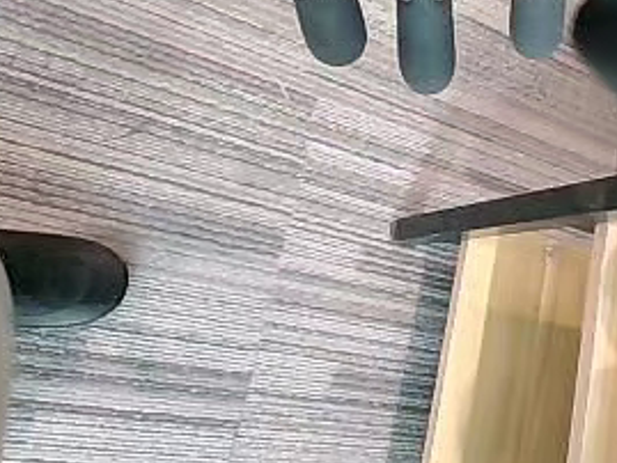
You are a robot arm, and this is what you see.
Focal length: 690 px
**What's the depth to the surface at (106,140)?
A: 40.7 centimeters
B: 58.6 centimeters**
B

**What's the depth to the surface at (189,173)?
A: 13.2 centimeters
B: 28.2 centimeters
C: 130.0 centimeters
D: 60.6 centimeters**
D

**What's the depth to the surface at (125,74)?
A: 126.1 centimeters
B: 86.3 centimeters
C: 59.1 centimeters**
C

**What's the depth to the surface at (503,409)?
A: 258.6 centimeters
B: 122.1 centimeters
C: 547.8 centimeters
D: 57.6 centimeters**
D

